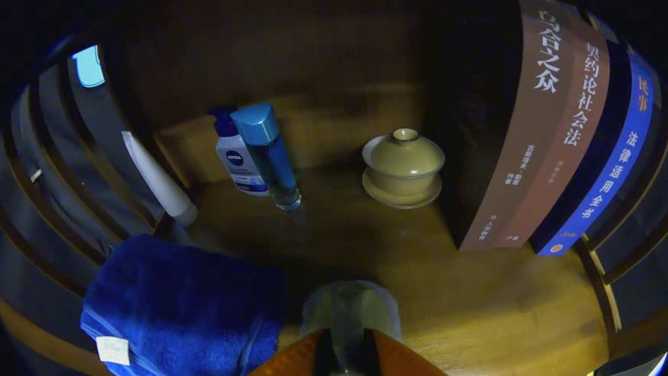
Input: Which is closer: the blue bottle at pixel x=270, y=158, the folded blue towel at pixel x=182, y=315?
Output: The folded blue towel.
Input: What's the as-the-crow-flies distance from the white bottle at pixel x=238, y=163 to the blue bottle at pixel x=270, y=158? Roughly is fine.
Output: 6 cm.
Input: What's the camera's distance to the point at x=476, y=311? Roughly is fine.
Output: 16 cm.
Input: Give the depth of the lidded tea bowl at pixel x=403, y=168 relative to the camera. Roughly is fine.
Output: 22 cm.
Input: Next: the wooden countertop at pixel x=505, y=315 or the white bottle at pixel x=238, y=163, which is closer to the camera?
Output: The wooden countertop.
